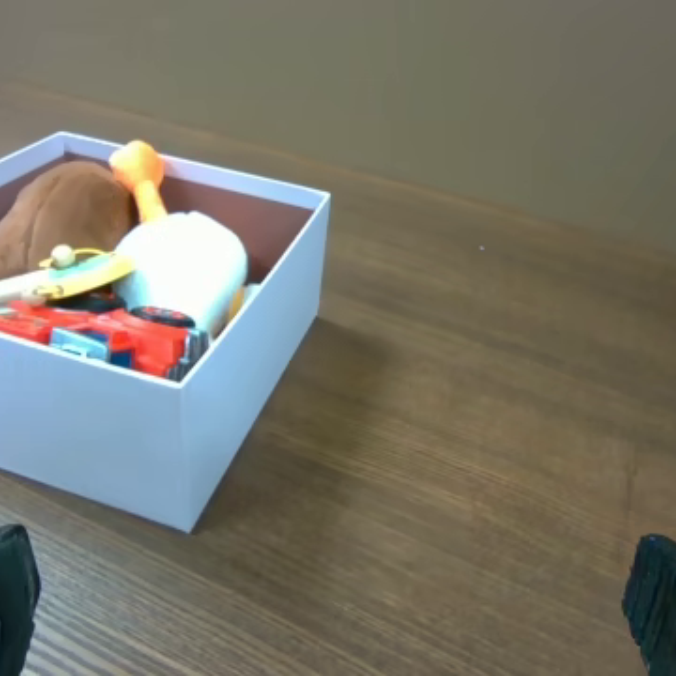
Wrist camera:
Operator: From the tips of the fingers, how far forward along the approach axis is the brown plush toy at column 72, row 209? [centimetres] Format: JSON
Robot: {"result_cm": 25.4}
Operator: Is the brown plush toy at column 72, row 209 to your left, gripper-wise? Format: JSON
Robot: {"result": true}
